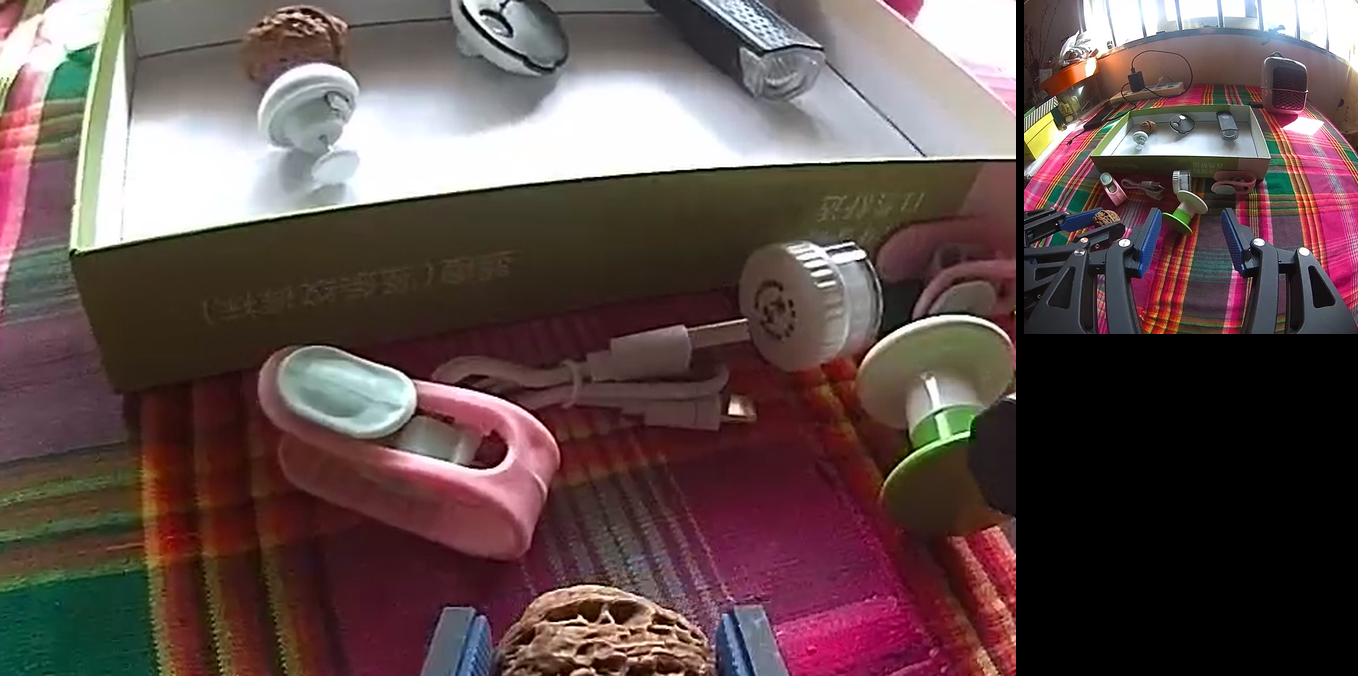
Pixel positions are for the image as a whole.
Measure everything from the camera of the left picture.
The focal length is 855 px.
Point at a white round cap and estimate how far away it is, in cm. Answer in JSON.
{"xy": [808, 303], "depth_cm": 16.3}
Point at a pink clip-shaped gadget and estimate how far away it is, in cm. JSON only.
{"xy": [400, 444], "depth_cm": 13.0}
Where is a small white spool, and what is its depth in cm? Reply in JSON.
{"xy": [310, 112], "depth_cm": 18.5}
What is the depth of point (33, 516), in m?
0.128
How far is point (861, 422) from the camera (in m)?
0.175
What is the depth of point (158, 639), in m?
0.120
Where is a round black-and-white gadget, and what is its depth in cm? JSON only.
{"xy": [511, 22], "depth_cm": 22.9}
